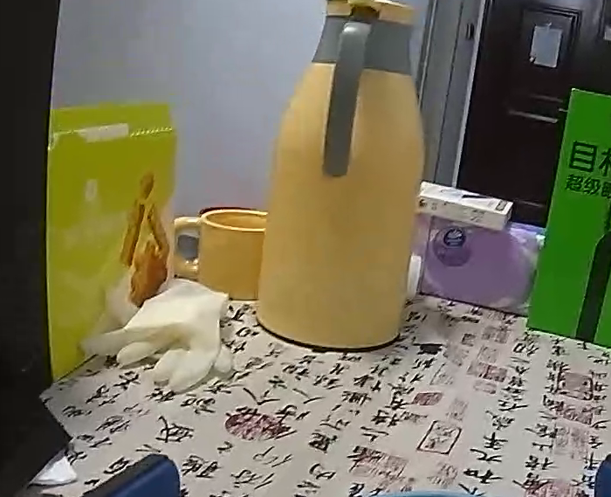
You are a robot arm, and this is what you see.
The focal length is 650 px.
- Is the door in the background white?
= No, the door is dark brown or black.
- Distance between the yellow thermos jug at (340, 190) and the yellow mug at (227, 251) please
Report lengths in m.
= 0.189
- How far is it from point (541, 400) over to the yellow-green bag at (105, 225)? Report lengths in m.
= 0.402
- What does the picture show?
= A table covered with a character-printed cloth holds a jug, a mug, a white glove and some colorful packages, with a dark door behind.
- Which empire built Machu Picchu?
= The Inca Empire
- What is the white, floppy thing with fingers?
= It is a white glove.
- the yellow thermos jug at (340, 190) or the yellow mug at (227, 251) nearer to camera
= yellow thermos jug
